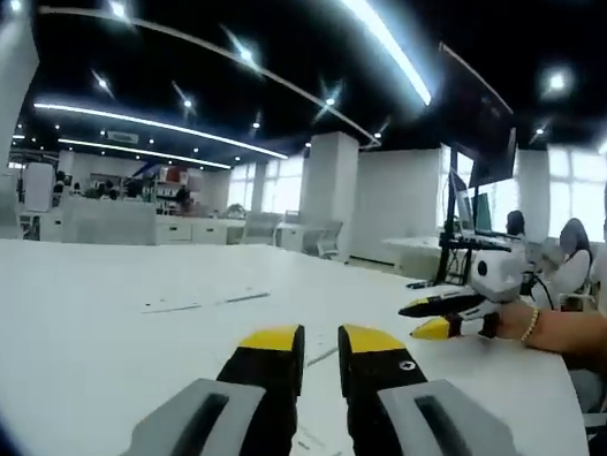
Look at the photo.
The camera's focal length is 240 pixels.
Who's closer to the camera, the surface at (313, 21) or the surface at (402, 81)?
The surface at (313, 21)
Camera-to-surface at (361, 15) range?
1.49 metres
the surface at (370, 190) or the surface at (268, 63) nearer to camera
The surface at (268, 63)
Compare the depth of the surface at (174, 150) and the surface at (407, 229). Which is farther?
The surface at (174, 150)
